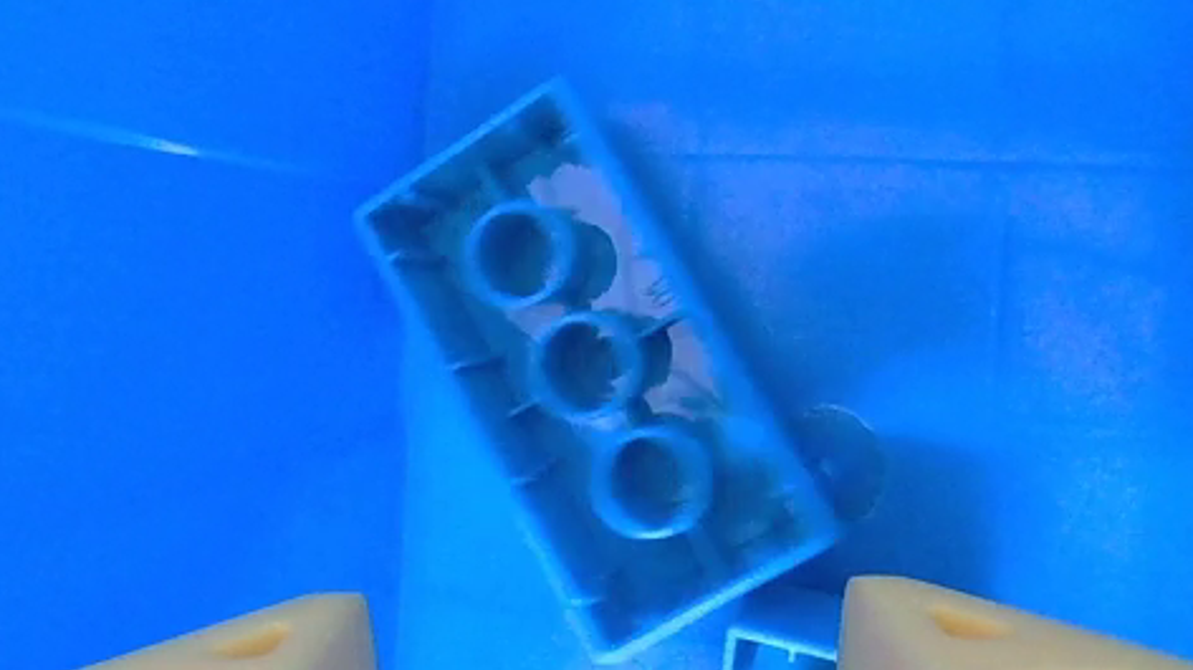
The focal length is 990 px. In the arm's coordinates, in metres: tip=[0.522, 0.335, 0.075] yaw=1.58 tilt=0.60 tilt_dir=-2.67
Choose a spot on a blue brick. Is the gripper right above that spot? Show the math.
Blue brick: at (592, 372)
Going straight down, the gripper lands at: (664, 572)
Offset right in the image ≈ -0.009 m
Offset up in the image ≈ 0.024 m
Image right, in the arm's axes = (cos(yaw), sin(yaw)) = (cos(1.58), sin(1.58)) = (-0.009, 1.000)
Image up, in the arm's axes = (-sin(yaw), cos(yaw)) = (-1.000, -0.009)
Move = offset right · image right + offset up · image up = -0.009 · (-0.009, 1.000) + 0.024 · (-1.000, -0.009) = (-0.024, -0.009) m
New position = tip + move = (0.522, 0.335) + (-0.024, -0.009) = (0.498, 0.326) m
Distance to move = √((-0.024)² + (-0.009)²) = 0.026 m
Lined up (within 0.02 m)? 0.026 ≥ 0.02, so no
